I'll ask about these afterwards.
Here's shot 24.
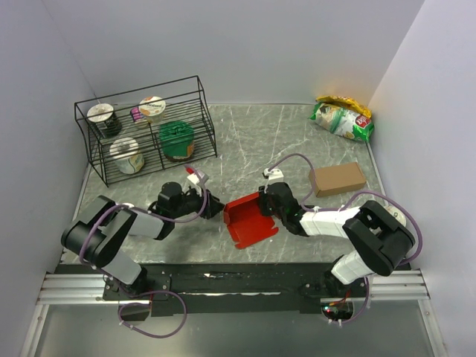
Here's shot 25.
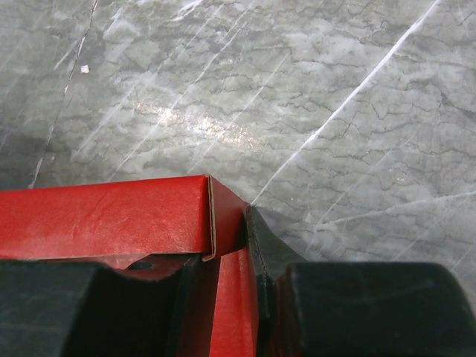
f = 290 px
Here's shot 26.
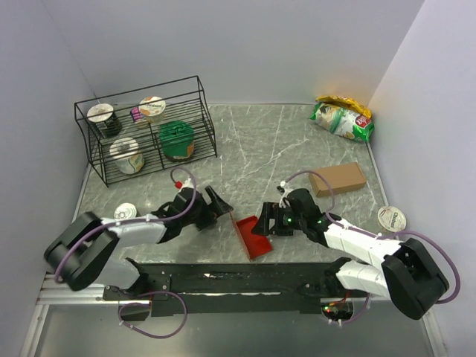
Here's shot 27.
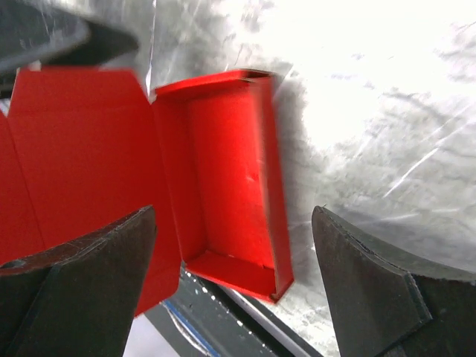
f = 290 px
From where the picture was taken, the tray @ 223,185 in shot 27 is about 20.2 cm away.
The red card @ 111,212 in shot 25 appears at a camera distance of 8.9 cm.
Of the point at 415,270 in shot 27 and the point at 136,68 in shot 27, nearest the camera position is the point at 415,270 in shot 27.
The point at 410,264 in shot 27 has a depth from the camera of 7.6 cm.
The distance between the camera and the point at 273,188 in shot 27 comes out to 16.6 cm.
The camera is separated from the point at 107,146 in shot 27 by 16.7 cm.
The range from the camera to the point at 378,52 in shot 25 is 15.6 cm.
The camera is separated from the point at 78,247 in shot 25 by 8.8 cm.
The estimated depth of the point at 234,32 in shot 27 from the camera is 16.9 cm.
